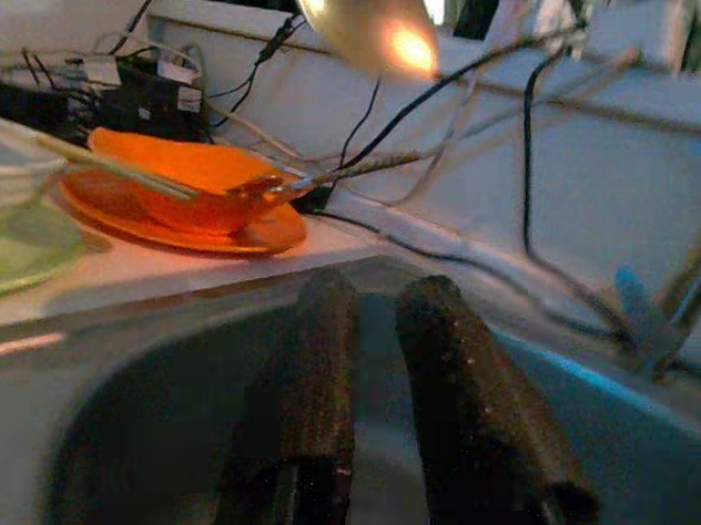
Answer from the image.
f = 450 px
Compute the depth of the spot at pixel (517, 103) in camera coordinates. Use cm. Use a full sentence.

The spot at pixel (517, 103) lies at roughly 43.0 cm from the camera.

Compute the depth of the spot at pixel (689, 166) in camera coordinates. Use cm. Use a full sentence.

The spot at pixel (689, 166) lies at roughly 36.3 cm from the camera.

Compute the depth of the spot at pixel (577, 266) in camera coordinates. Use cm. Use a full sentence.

The spot at pixel (577, 266) lies at roughly 42.3 cm from the camera.

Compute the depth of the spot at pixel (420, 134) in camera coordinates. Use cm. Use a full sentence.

The spot at pixel (420, 134) lies at roughly 49.2 cm from the camera.

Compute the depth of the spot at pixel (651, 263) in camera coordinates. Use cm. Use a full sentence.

The spot at pixel (651, 263) lies at roughly 38.8 cm from the camera.

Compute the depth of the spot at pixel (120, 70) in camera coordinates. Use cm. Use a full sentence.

The spot at pixel (120, 70) lies at roughly 64.1 cm from the camera.

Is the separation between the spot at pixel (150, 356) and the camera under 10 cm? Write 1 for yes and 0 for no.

0

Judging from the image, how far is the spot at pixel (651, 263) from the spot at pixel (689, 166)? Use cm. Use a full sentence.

The estimated distance from the spot at pixel (689, 166) to the spot at pixel (651, 263) is 8.4 cm.

